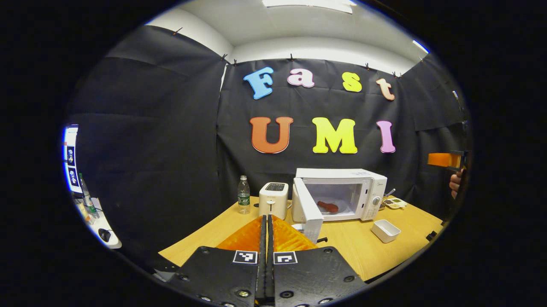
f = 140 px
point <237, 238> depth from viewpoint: 8.8 centimetres
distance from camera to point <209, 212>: 82.8 centimetres
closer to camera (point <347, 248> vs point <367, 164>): point <347, 248>
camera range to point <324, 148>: 89.4 centimetres
